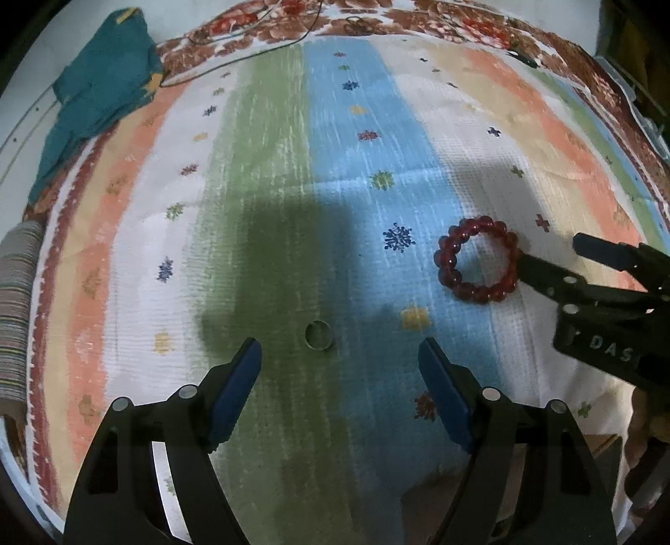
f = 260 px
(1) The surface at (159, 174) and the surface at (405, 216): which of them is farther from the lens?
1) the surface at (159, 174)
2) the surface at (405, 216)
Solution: 1
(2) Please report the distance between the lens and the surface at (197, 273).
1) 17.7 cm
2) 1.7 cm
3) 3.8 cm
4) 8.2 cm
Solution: 1
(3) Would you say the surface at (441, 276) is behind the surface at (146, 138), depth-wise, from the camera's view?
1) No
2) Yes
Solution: 1
